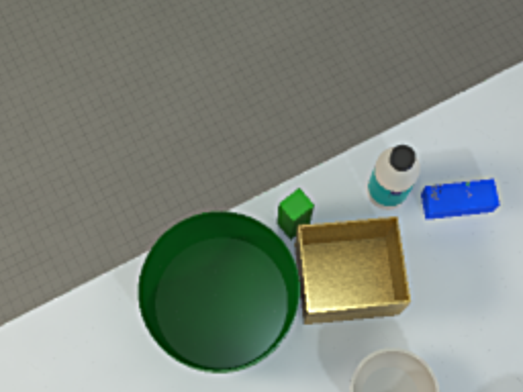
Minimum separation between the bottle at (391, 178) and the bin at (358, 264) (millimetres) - 35 mm
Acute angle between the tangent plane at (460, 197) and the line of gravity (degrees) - 89°
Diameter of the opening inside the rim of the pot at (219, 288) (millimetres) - 188 mm
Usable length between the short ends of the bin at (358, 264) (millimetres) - 115 mm
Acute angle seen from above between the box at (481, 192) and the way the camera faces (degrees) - 82°
